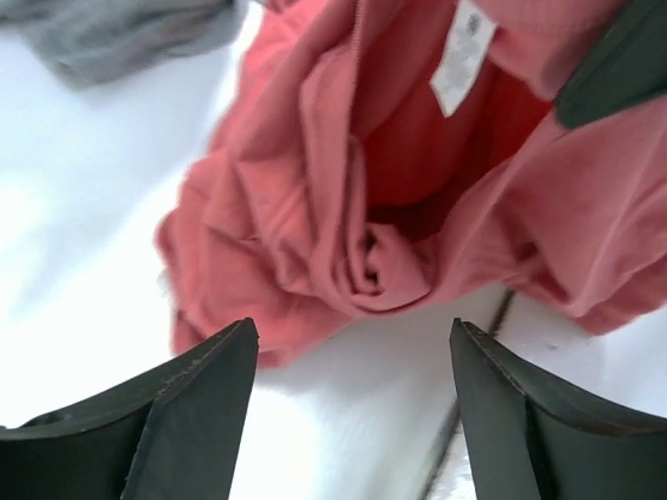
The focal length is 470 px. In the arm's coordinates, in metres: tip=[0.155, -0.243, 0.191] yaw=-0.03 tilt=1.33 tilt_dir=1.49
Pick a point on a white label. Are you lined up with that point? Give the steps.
White label: pixel (469, 37)
Where the gripper would land if lowered vertically: (312, 420)
Gap right in the picture ≈ 0.028 m
Gap up in the picture ≈ 0.076 m
Picture right, in the arm's axes = (cos(yaw), sin(yaw)) = (cos(-0.03), sin(-0.03)) = (1.000, -0.030)
Picture up, in the arm's axes = (-sin(yaw), cos(yaw)) = (0.030, 1.000)
Move = gap right × picture right + gap up × picture up = 0.028 × (1.000, -0.030) + 0.076 × (0.030, 1.000) = (0.030, 0.075) m
Goal = tip + move = (0.155, -0.243) + (0.030, 0.075) = (0.185, -0.168) m
Length of the move = √(0.030² + 0.075²) = 0.081 m
Lined up (within 0.02 m)? 0.081 ≥ 0.02, so no
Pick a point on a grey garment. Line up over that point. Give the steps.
Grey garment: pixel (96, 31)
Where the gripper would land if lowered vertically: (312, 420)
Gap right in the picture ≈ -0.197 m
Gap up in the picture ≈ 0.307 m
Picture right, in the arm's axes = (cos(yaw), sin(yaw)) = (cos(-0.03), sin(-0.03)) = (1.000, -0.030)
Picture up, in the arm's axes = (-sin(yaw), cos(yaw)) = (0.030, 1.000)
Move = gap right × picture right + gap up × picture up = -0.197 × (1.000, -0.030) + 0.307 × (0.030, 1.000) = (-0.188, 0.313) m
Goal = tip + move = (0.155, -0.243) + (-0.188, 0.313) = (-0.033, 0.070) m
Length of the move = √((-0.188)² + 0.313²) = 0.365 m
Lined up to begin with (within 0.02 m)? 0.365 ≥ 0.02, so no
